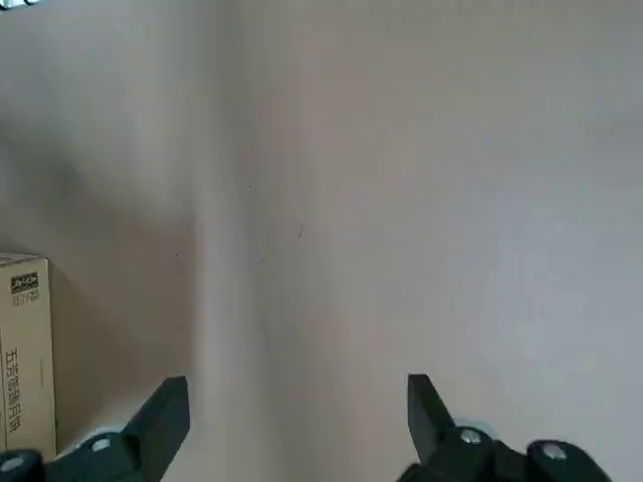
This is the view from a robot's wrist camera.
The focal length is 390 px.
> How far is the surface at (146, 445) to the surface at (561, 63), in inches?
24.7
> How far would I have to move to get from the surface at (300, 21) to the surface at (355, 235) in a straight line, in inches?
12.1
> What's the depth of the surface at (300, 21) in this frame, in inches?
21.0
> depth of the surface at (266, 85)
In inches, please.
21.5
